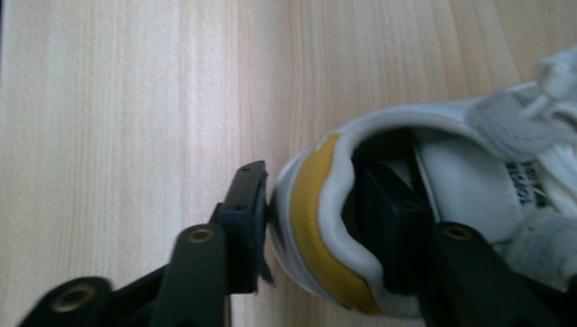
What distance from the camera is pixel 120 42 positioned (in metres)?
0.139

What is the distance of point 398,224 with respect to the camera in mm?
71

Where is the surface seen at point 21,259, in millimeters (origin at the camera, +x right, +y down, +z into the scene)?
(-115, 41, 126)

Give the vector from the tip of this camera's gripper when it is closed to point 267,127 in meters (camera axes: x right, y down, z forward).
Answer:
(-0.018, -0.023, 0.023)

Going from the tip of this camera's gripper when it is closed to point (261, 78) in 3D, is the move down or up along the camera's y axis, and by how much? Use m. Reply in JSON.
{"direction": "up", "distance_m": 0.046}

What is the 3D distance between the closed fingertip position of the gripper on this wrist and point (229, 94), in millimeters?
58

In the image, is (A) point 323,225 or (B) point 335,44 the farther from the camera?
(B) point 335,44

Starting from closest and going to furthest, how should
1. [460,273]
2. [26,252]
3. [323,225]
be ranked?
[460,273] < [323,225] < [26,252]

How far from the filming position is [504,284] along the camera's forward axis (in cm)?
5.3

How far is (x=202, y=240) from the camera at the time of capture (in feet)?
0.219

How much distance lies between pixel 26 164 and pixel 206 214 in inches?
3.30

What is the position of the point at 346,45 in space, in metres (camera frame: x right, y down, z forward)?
(0.028, -0.056, 0.141)

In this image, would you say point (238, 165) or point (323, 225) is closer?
point (323, 225)

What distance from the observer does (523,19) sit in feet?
0.477

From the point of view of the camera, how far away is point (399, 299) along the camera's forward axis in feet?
0.245

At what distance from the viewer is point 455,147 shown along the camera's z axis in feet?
0.298

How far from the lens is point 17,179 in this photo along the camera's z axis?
13.0 centimetres

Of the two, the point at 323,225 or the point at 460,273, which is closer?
the point at 460,273

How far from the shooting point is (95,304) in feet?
0.176

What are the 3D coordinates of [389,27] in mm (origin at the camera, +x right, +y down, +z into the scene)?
(49, -66, 143)

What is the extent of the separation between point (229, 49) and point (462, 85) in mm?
112

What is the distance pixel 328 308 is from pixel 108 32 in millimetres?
158

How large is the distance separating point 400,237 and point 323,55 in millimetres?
98

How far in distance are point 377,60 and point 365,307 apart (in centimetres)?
11.1

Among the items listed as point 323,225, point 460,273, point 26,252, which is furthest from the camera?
point 26,252

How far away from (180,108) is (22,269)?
0.314 ft

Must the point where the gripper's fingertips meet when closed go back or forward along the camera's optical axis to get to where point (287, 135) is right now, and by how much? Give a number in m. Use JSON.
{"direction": "forward", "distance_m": 0.023}
